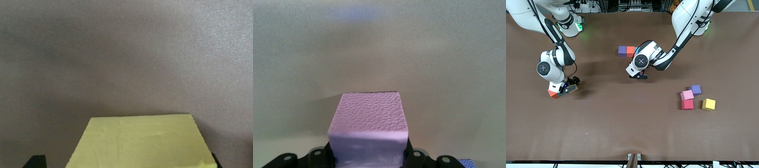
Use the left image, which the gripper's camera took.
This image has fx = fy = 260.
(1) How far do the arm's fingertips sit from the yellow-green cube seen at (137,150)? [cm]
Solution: 4.7 centimetres
